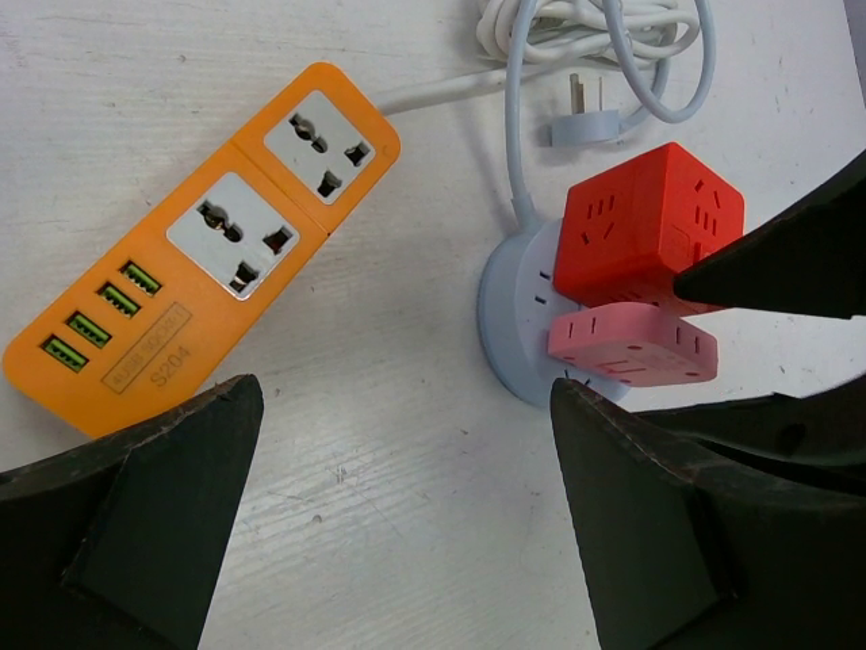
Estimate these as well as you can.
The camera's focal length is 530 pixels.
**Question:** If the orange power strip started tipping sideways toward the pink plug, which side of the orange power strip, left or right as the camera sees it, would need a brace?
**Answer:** right

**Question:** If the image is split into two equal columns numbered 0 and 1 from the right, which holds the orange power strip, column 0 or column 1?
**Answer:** column 1

